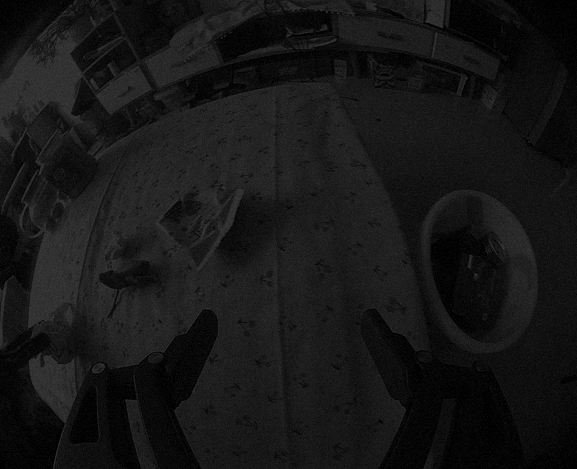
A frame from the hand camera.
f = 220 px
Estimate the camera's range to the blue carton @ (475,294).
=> roughly 16.6 cm
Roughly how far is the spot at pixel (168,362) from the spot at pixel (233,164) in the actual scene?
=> roughly 22.3 cm
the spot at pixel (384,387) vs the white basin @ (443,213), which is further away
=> the white basin @ (443,213)
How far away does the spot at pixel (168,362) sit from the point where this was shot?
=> roughly 6.6 cm
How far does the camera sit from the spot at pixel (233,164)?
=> roughly 23.6 cm
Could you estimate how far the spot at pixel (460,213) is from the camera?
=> roughly 22.1 cm
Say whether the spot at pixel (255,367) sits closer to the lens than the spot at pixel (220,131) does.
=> yes
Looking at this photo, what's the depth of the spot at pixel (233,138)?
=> roughly 25.4 cm
